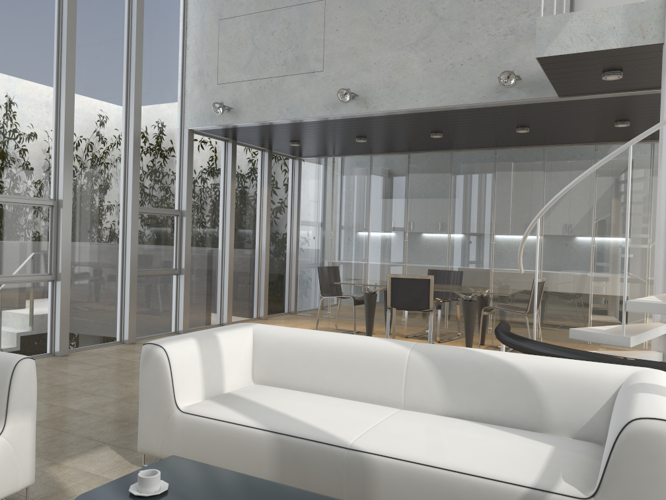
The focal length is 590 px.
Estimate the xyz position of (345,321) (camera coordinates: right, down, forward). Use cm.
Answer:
(20, 114, 944)

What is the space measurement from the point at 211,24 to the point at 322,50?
172 cm

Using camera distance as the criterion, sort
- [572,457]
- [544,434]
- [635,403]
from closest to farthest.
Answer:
[635,403]
[572,457]
[544,434]

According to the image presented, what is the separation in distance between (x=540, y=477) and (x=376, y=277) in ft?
23.3

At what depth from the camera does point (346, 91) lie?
6.30 metres

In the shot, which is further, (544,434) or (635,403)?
(544,434)

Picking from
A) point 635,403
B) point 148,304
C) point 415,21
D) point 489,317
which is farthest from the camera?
point 489,317

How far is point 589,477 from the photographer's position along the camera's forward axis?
7.61ft

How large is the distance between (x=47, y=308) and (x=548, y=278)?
6.31 m

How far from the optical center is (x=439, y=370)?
124 inches

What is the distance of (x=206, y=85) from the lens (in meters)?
7.50

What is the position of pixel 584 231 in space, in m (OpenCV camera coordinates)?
(3.40, -0.25, 7.91)

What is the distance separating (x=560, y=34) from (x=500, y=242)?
4448mm

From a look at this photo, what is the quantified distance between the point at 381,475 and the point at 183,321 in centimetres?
560

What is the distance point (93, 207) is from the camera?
21.4 feet

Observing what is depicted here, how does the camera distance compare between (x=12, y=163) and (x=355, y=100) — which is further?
(x=355, y=100)

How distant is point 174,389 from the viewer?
10.2 ft

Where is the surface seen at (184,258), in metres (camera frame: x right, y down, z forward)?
(-1.95, 0.11, 7.67)

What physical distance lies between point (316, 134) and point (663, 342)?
5072 millimetres

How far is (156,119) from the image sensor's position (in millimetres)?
7298

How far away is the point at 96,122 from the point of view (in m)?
6.51

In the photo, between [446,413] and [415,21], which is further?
[415,21]

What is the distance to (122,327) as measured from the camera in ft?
22.7
